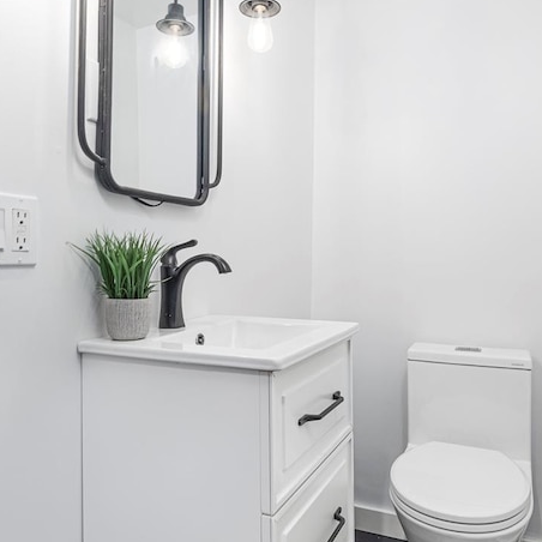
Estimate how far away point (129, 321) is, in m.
1.098
